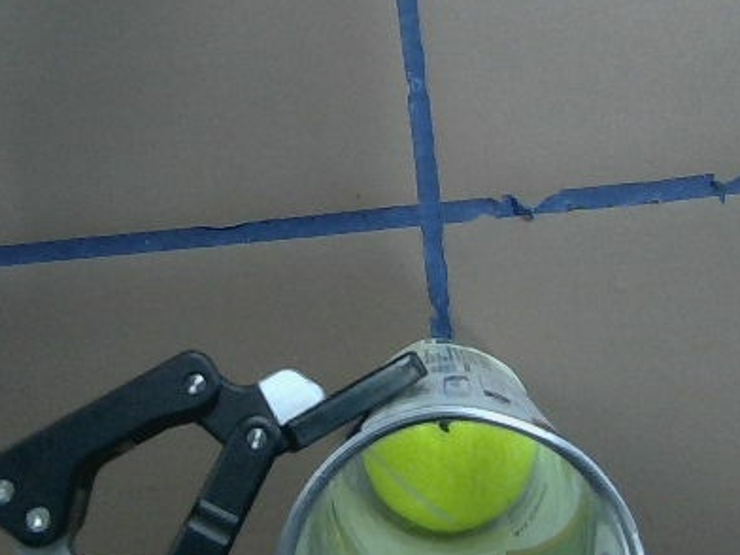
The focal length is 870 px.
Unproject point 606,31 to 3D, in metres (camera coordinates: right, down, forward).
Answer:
(0.108, -0.112, 0.392)

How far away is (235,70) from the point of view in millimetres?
411

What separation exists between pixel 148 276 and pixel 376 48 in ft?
0.499

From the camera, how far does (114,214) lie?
0.415 meters

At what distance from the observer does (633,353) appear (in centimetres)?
38.4

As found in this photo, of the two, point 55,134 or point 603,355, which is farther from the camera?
point 55,134

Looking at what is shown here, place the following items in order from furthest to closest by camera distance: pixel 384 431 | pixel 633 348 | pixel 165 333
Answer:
pixel 165 333 → pixel 633 348 → pixel 384 431

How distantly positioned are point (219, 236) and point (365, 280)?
0.072 meters

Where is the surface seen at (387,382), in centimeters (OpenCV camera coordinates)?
(0.4, 2.4, 20.7)

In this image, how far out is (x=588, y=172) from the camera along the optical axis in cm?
39.0

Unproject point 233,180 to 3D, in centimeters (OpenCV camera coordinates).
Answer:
(-6.5, -4.6, 40.9)

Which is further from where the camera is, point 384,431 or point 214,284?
point 214,284

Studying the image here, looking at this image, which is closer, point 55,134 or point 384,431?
point 384,431

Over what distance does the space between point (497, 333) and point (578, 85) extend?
0.386ft

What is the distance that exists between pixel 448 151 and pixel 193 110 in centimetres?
12.4

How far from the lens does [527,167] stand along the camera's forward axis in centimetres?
39.3

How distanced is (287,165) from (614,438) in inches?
7.47

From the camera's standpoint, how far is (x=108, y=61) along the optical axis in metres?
0.419

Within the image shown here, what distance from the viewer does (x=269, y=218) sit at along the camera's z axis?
1.332 feet

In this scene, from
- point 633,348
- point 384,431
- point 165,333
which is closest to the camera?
point 384,431

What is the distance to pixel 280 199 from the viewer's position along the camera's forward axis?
406 millimetres

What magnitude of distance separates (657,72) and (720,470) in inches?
6.88

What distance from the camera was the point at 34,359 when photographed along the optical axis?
1.365ft
